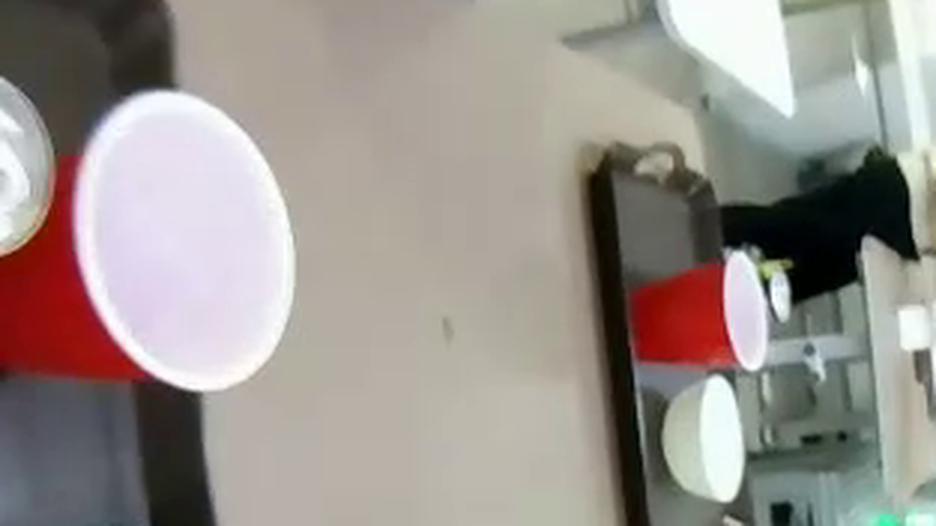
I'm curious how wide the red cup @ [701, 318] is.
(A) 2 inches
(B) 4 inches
(B) 4 inches
